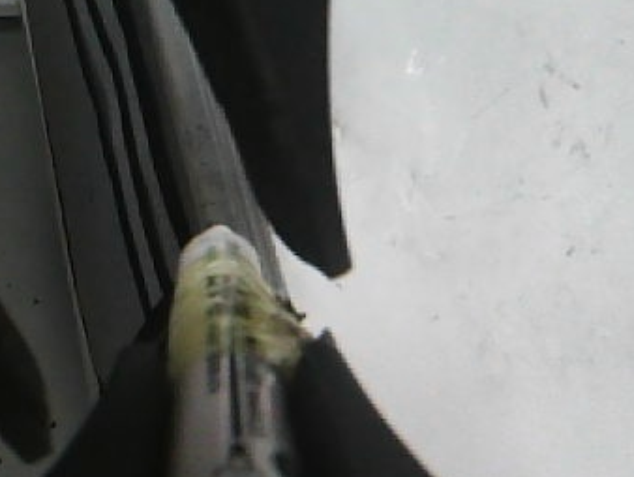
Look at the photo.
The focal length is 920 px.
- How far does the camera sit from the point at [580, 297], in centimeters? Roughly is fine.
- roughly 23 cm
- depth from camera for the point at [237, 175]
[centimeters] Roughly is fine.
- roughly 27 cm
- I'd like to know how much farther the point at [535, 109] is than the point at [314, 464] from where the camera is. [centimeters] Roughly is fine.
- roughly 15 cm
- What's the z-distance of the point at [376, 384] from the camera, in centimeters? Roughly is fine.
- roughly 25 cm
